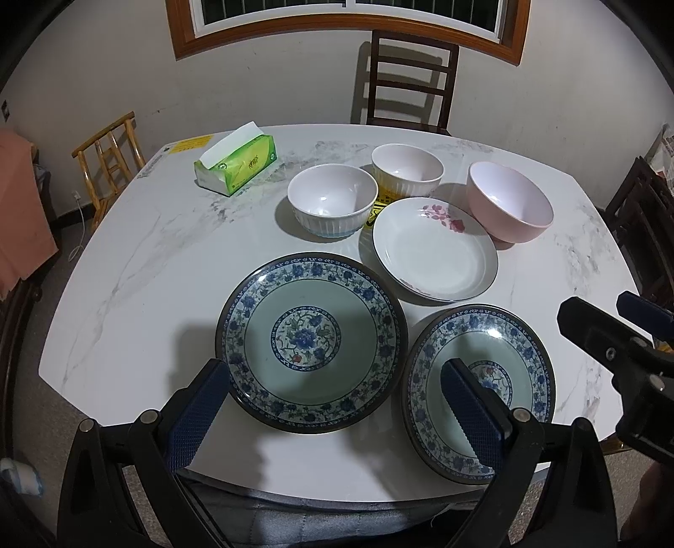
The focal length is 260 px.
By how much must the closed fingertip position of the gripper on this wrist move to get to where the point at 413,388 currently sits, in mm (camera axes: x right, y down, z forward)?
(75, 63, 96)

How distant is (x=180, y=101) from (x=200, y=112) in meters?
0.130

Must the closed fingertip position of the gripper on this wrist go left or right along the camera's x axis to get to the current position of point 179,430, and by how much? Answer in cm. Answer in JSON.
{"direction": "left", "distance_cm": 4.9}

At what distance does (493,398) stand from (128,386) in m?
0.367

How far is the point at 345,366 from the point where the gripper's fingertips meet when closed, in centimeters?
12.9

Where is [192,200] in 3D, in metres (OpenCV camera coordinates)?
(-0.265, -0.160, 0.409)

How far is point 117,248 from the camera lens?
1.168ft

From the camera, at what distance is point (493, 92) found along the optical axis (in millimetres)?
793

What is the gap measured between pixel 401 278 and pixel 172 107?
1360mm

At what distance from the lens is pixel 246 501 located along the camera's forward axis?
178mm

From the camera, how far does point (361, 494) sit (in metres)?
0.186

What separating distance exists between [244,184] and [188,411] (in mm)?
431

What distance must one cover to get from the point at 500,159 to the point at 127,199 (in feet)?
3.023

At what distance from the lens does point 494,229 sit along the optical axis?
30.3 centimetres

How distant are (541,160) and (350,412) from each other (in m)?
1.682

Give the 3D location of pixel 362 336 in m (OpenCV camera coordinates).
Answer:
(0.028, 0.052, 0.267)

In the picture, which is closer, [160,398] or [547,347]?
[160,398]

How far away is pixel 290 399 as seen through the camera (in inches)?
9.12

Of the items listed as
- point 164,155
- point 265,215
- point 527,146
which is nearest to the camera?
point 265,215

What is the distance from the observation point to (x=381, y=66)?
79.2 cm

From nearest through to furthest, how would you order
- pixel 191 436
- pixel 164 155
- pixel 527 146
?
pixel 191 436
pixel 164 155
pixel 527 146

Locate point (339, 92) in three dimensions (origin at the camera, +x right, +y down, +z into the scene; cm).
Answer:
(1.8, -85.0, 90.5)

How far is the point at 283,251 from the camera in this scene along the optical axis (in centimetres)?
33.6

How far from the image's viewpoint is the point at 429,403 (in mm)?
225

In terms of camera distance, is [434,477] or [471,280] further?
[471,280]

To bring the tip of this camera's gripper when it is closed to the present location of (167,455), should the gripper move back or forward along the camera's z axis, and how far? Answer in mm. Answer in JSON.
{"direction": "back", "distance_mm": 78}

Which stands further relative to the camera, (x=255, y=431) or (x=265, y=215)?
(x=265, y=215)
